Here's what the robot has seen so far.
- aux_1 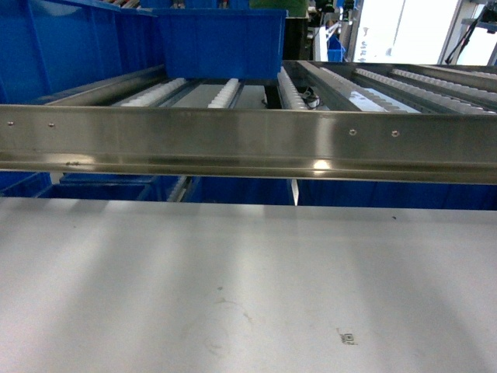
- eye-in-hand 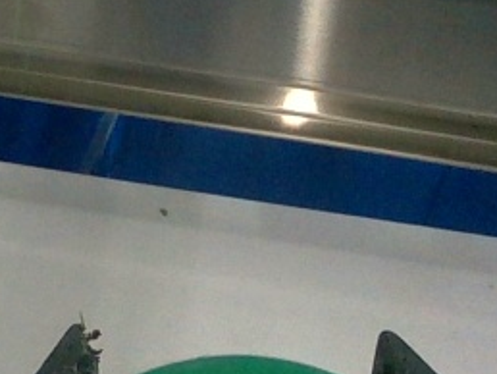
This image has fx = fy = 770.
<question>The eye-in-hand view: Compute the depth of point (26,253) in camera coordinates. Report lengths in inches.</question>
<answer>17.2 inches</answer>
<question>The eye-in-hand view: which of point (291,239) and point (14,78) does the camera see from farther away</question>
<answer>Point (291,239)</answer>
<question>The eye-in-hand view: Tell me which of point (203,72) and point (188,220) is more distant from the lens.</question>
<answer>Point (188,220)</answer>
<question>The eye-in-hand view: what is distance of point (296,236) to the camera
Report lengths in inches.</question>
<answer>19.3 inches</answer>
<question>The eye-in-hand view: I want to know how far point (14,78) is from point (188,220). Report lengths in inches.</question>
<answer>5.5 inches</answer>
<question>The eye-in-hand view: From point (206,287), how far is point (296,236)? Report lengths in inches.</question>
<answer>3.0 inches</answer>
